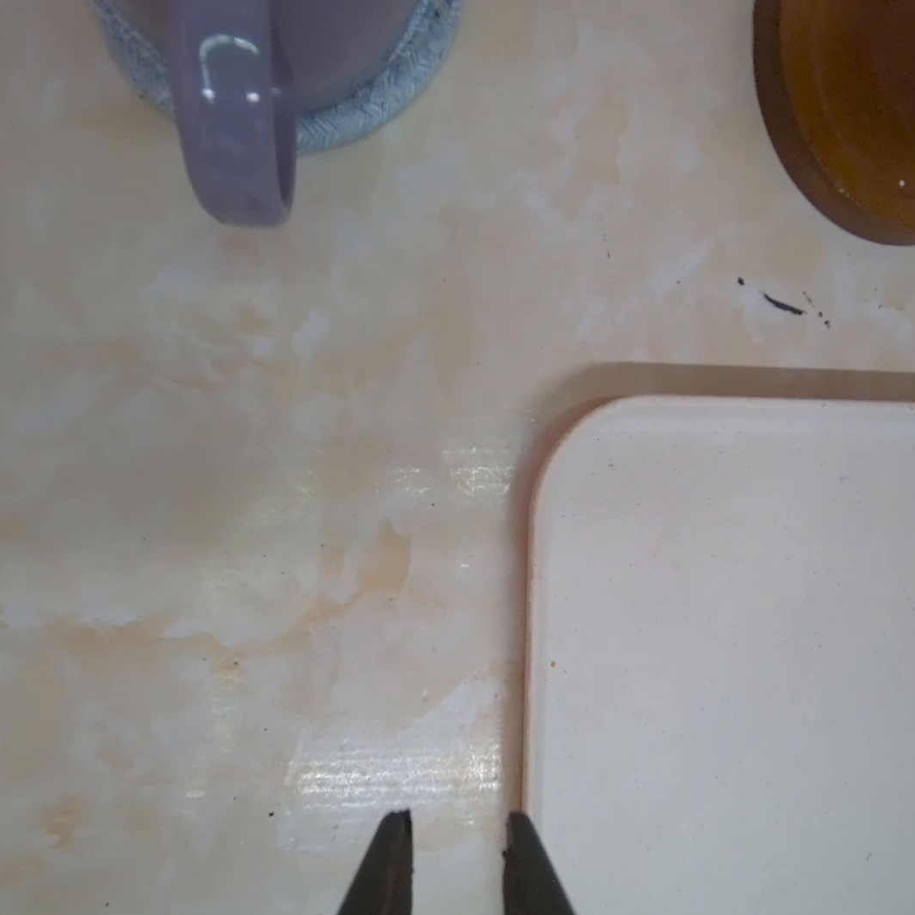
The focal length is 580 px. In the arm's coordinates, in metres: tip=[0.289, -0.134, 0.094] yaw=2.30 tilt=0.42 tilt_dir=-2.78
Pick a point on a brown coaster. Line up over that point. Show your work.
Brown coaster: at (878, 143)
Going straight down, the gripper lands at: (406, 664)
Gap right in the picture: about 0.146 m
Gap up in the picture: about 0.150 m
Picture right, in the arm's axes = (cos(yaw), sin(yaw)) = (cos(2.30), sin(2.30)) = (-0.666, 0.746)
Picture up, in the arm's axes = (-sin(yaw), cos(yaw)) = (-0.746, -0.666)
Move = gap right * picture right + gap up * picture up = 0.146 * (-0.666, 0.746) + 0.150 * (-0.746, -0.666) = (-0.209, 0.009) m
New position = tip + move = (0.289, -0.134) + (-0.209, 0.009) = (0.080, -0.125) m
Distance to move = sqrt((-0.209)^2 + 0.009^2) = 0.209 m
Lined up before the move (within 0.02 m)? 0.209 >= 0.02, so no
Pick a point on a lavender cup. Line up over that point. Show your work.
Lavender cup: at (232, 135)
Going straight down, the gripper lands at: (406, 664)
Gap right in the picture: about -0.034 m
Gap up in the picture: about 0.106 m
Picture right, in the arm's axes = (cos(yaw), sin(yaw)) = (cos(2.30), sin(2.30)) = (-0.666, 0.746)
Picture up, in the arm's axes = (-sin(yaw), cos(yaw)) = (-0.746, -0.666)
Move = gap right * picture right + gap up * picture up = -0.034 * (-0.666, 0.746) + 0.106 * (-0.746, -0.666) = (-0.056, -0.096) m
New position = tip + move = (0.289, -0.134) + (-0.056, -0.096) = (0.233, -0.230) m
Distance to move = sqrt((-0.056)^2 + (-0.096)^2) = 0.111 m
Lined up before the move (within 0.02 m)? 0.111 >= 0.02, so no
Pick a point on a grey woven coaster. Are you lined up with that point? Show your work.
Grey woven coaster: at (357, 126)
Going straight down, the gripper lands at: (406, 664)
Gap right in the picture: about -0.012 m
Gap up in the picture: about 0.144 m
Picture right, in the arm's axes = (cos(yaw), sin(yaw)) = (cos(2.30), sin(2.30)) = (-0.666, 0.746)
Picture up, in the arm's axes = (-sin(yaw), cos(yaw)) = (-0.746, -0.666)
Move = gap right * picture right + gap up * picture up = -0.012 * (-0.666, 0.746) + 0.144 * (-0.746, -0.666) = (-0.099, -0.105) m
New position = tip + move = (0.289, -0.134) + (-0.099, -0.105) = (0.190, -0.239) m
Distance to move = sqrt((-0.099)^2 + (-0.105)^2) = 0.144 m
Lined up (within 0.02 m)? 0.144 >= 0.02, so no
